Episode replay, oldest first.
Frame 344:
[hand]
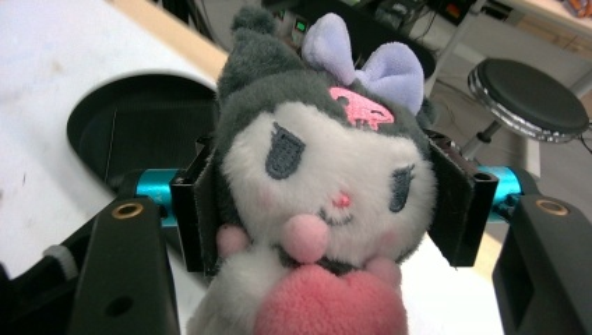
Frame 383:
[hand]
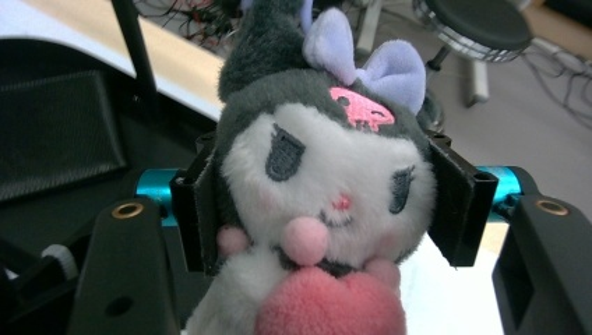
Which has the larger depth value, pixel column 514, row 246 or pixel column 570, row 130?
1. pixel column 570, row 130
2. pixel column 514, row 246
1. pixel column 570, row 130
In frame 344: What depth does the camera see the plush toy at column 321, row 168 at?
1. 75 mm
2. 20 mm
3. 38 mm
1. 75 mm
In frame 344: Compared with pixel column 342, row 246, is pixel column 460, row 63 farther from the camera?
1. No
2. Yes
2. Yes
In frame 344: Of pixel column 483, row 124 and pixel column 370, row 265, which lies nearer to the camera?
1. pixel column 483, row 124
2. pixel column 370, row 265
2. pixel column 370, row 265
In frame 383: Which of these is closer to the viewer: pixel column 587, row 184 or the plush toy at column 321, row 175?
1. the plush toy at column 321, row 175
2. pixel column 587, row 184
1. the plush toy at column 321, row 175
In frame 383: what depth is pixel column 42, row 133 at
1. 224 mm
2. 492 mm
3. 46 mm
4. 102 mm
1. 224 mm
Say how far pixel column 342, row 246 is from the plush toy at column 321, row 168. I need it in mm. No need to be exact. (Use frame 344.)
20 mm
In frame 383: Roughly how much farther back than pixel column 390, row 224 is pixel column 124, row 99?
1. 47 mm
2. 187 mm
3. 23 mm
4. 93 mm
2. 187 mm
